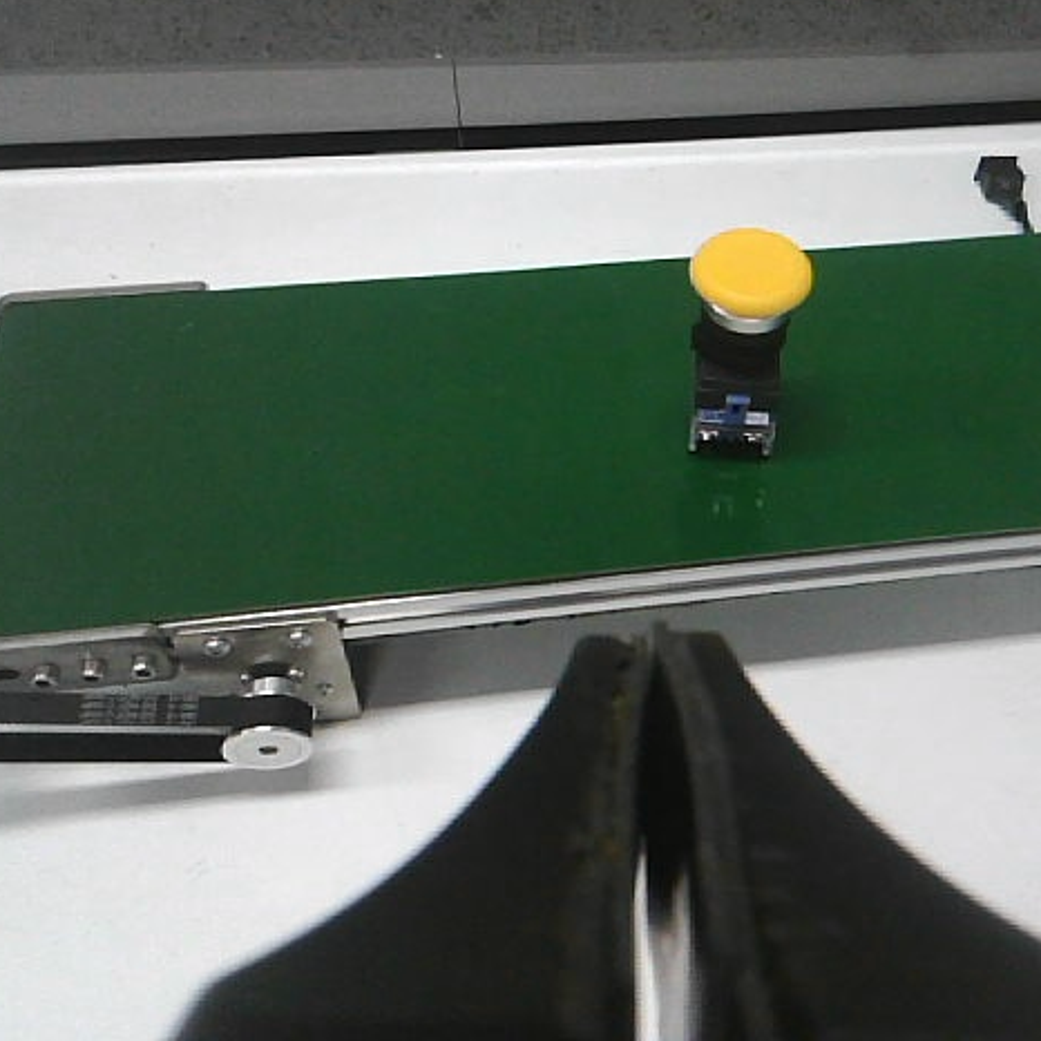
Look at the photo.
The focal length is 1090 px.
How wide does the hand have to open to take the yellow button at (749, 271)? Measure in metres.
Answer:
0.036 m
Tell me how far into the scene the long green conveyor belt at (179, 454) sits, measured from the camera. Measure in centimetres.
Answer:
37.5 cm
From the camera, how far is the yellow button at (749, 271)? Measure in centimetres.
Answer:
33.1 cm
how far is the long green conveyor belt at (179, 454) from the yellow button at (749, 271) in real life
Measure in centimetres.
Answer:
20.3 cm
